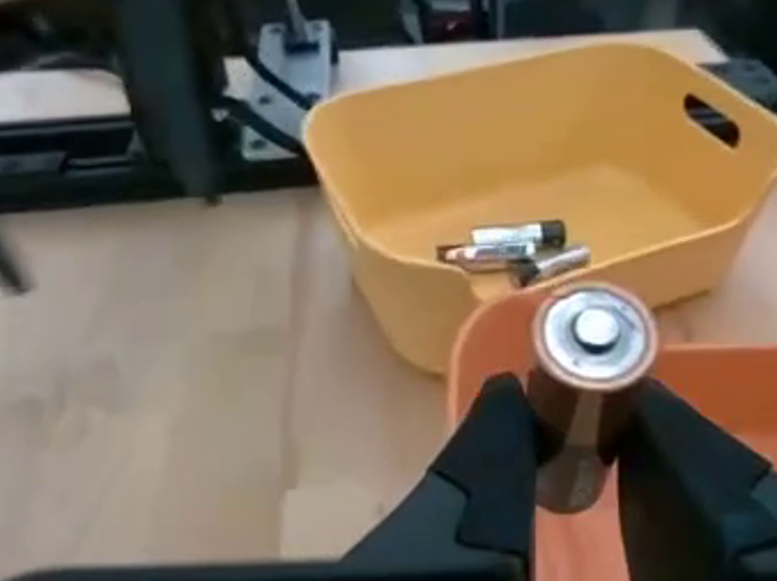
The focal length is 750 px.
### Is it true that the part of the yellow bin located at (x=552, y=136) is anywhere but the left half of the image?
yes

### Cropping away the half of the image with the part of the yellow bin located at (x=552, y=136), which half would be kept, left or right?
left

